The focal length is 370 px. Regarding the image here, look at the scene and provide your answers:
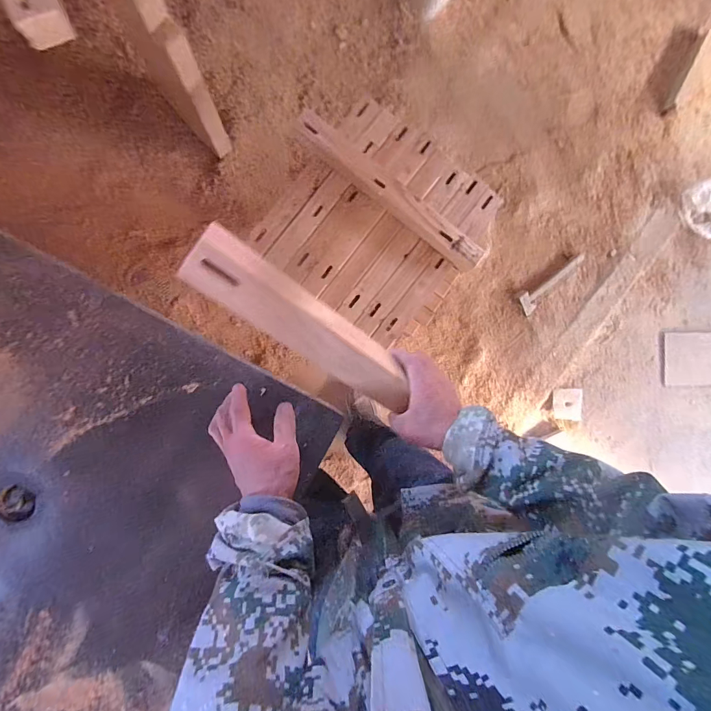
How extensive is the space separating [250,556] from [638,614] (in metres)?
0.310

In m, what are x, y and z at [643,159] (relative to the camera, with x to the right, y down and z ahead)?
(1.143, -0.778, 1.462)

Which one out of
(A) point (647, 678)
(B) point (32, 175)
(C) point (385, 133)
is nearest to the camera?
(A) point (647, 678)

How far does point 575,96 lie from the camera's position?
1421 mm

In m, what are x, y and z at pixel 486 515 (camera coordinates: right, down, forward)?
(0.196, 0.239, 0.551)

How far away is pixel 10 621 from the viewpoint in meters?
0.520

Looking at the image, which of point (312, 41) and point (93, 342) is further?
point (312, 41)

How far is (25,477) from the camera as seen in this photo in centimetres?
51.6

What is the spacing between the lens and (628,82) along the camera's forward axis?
1.424 m

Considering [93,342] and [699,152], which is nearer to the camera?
[93,342]

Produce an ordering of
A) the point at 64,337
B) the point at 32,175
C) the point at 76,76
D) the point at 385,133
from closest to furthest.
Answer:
the point at 64,337 → the point at 385,133 → the point at 76,76 → the point at 32,175

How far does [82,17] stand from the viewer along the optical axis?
1.050m

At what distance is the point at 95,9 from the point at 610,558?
64.42 inches

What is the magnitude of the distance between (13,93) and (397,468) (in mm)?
1644

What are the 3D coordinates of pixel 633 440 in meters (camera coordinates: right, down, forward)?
(1.167, 0.356, 1.549)

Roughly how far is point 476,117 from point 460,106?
74 millimetres

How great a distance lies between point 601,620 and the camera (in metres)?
0.219

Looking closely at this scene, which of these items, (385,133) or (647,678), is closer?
(647,678)

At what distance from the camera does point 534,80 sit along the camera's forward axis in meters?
1.407

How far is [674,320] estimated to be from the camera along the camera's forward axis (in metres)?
1.531

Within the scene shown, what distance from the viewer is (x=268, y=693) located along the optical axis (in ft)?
0.969

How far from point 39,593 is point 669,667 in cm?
71.6

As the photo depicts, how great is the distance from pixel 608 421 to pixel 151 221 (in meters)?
1.938
